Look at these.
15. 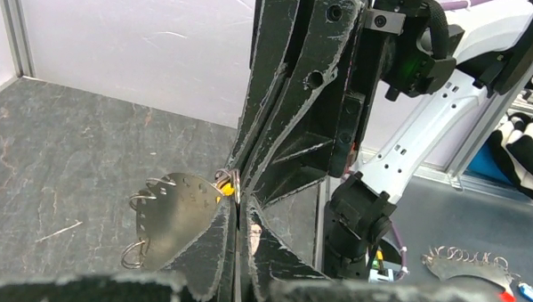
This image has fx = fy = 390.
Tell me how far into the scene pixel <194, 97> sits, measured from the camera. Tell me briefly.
871mm or so.
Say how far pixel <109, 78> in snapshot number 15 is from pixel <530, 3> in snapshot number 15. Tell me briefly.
~785mm
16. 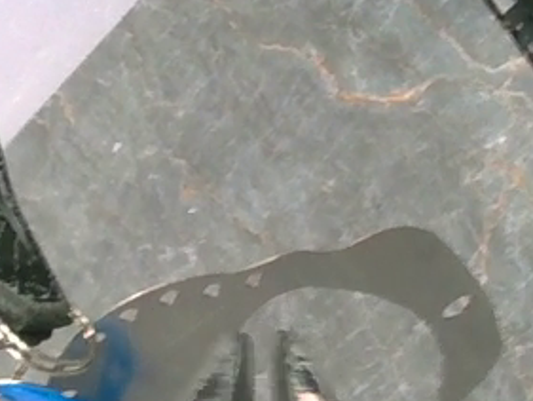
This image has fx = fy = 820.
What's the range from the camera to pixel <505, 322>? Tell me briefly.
I'd say 434mm.
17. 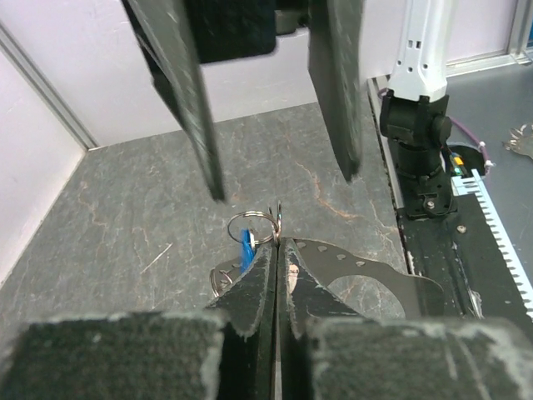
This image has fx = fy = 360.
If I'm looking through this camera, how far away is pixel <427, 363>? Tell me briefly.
Depth: 30mm.
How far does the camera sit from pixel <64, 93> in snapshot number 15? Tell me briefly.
About 831mm from the camera.
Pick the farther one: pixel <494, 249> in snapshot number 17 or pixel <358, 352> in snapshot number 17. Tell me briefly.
I think pixel <494, 249> in snapshot number 17.
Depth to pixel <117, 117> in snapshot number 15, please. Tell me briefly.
Approximately 801mm.
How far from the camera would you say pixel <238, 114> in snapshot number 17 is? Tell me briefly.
The depth is 875mm.
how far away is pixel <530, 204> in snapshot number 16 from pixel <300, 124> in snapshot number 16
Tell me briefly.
199mm
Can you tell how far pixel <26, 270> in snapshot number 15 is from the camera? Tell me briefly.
Close to 503mm.
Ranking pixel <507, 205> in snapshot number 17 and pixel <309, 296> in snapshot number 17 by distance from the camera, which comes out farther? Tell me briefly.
Pixel <507, 205> in snapshot number 17 sits farther back.
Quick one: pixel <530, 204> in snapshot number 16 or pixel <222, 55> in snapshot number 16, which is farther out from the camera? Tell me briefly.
Farther: pixel <222, 55> in snapshot number 16
